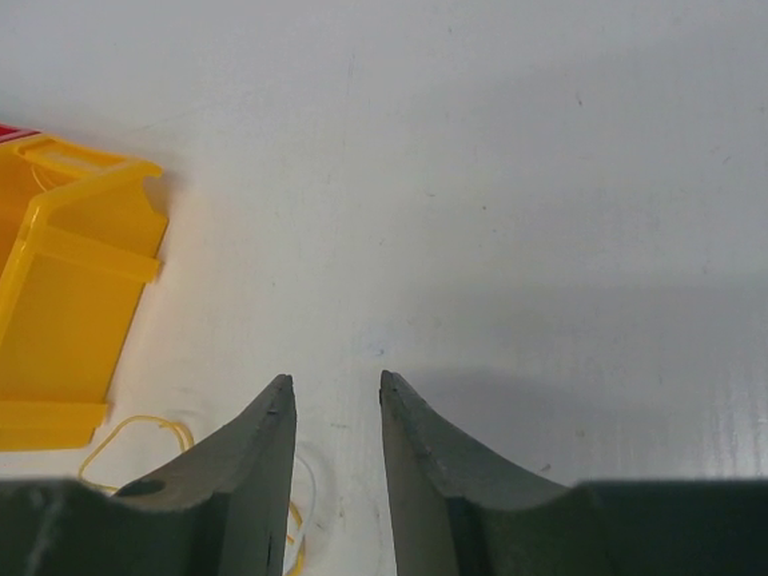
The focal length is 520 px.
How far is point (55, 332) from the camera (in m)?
0.26
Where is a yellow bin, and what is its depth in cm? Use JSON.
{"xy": [42, 231], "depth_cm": 23.7}
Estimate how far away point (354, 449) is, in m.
0.22
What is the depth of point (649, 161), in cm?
18.1
